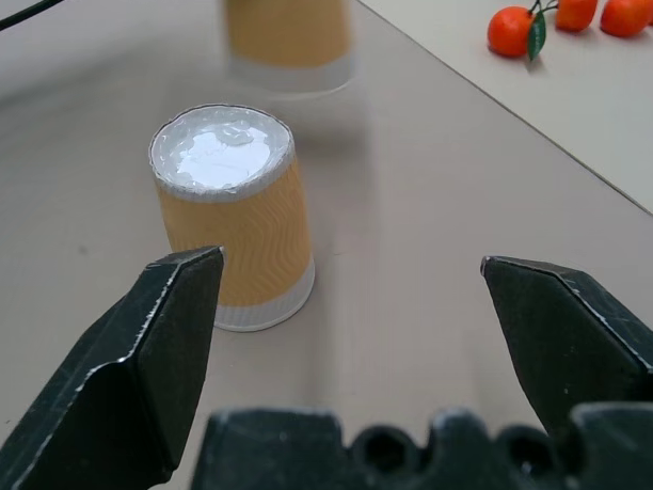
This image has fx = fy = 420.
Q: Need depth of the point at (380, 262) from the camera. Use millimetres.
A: Around 224mm
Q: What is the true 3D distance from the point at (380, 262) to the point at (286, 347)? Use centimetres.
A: Around 6.8cm
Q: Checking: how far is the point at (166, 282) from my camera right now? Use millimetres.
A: Around 71mm
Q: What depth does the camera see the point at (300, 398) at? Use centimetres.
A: Around 17.9cm
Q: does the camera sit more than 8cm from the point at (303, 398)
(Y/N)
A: Y
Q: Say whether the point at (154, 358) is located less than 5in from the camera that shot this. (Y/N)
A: Y
